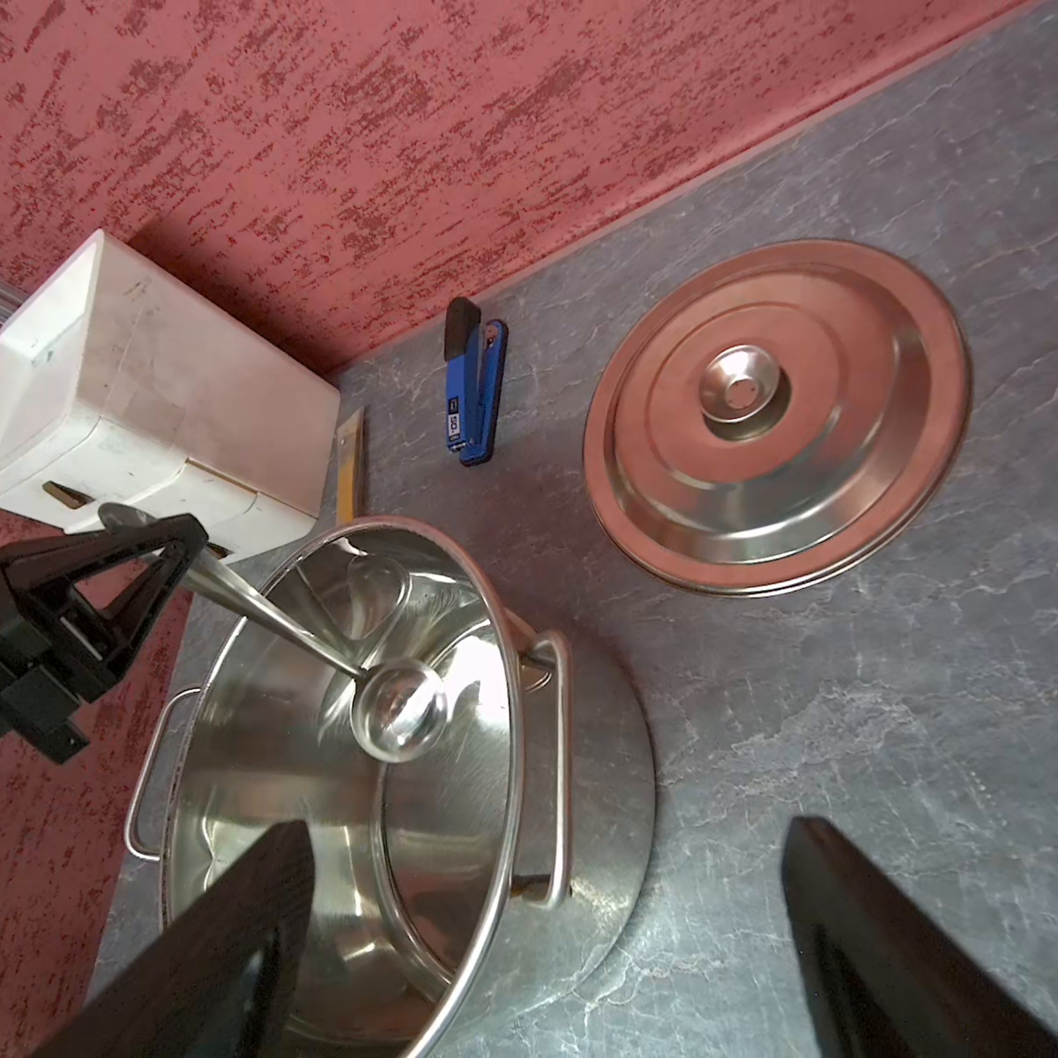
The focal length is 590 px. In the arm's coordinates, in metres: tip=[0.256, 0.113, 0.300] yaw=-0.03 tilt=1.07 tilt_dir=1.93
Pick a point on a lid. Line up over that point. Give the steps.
Lid: pixel (775, 424)
Where the gripper would land: (852, 857)
Gap right in the picture: about 0.007 m, after correcting for the viewing angle (in raw pixels, the point is left of the landing spot)
Gap up in the picture: about 0.238 m
Picture right, in the arm's axes = (cos(yaw), sin(yaw)) = (cos(-0.03), sin(-0.03)) = (1.000, -0.030)
Picture up, in the arm's axes = (-sin(yaw), cos(yaw)) = (0.030, 1.000)
Move = gap right * picture right + gap up * picture up = 0.007 * (1.000, -0.030) + 0.238 * (0.030, 1.000) = (0.014, 0.238) m
New position = tip + move = (0.256, 0.113) + (0.014, 0.238) = (0.270, 0.351) m
Distance to move = sqrt(0.014^2 + 0.238^2) = 0.238 m
Lined up before moving (within 0.02 m)? 0.238 >= 0.02, so no
